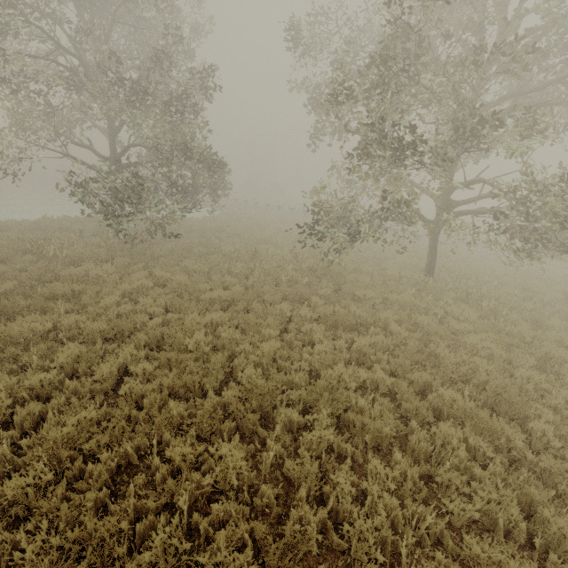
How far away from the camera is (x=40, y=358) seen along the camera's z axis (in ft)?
18.8

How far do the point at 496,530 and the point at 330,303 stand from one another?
6437mm

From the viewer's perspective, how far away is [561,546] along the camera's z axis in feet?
11.2

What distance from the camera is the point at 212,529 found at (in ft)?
11.3

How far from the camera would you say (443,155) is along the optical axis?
6520mm

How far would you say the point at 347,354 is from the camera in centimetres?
675

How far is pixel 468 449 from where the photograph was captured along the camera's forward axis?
4.67 meters

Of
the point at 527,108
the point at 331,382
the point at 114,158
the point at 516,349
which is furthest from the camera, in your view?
the point at 114,158

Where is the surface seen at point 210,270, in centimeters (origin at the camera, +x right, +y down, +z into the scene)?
(-301, -57, 1169)

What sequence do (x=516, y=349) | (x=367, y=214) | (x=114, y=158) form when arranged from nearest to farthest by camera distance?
(x=516, y=349), (x=367, y=214), (x=114, y=158)

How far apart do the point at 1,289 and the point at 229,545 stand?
30.3 feet

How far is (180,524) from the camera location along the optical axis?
3479 millimetres

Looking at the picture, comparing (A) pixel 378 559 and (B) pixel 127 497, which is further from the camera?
(B) pixel 127 497

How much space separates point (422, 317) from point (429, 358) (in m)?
1.78

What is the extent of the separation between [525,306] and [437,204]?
5169mm

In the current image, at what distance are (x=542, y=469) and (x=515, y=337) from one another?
15.6ft

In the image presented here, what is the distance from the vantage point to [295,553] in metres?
2.98

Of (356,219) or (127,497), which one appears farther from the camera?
(356,219)

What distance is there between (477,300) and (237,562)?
11064mm

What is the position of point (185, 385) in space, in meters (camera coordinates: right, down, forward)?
(-1.91, 1.96, 5.48)

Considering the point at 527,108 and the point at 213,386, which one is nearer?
the point at 213,386
